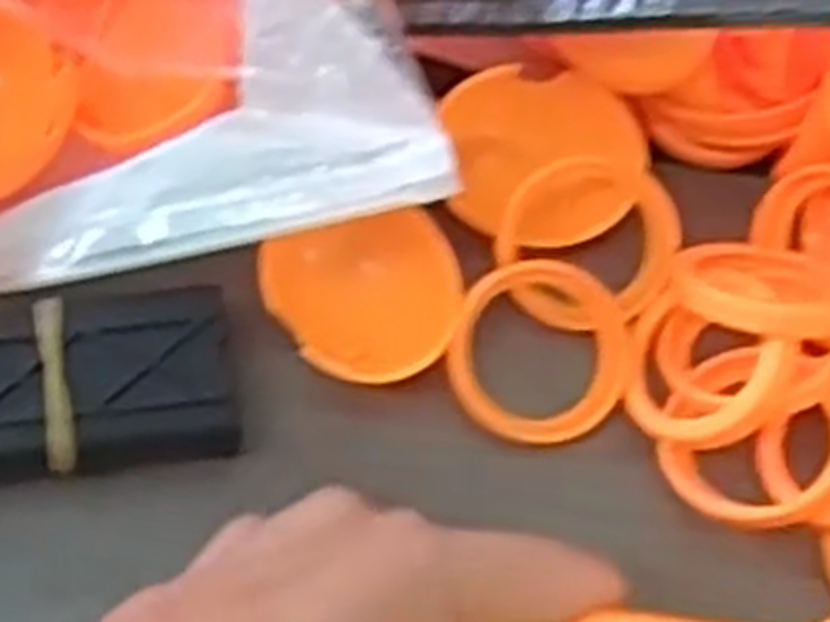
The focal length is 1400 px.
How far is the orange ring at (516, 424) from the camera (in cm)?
27.6
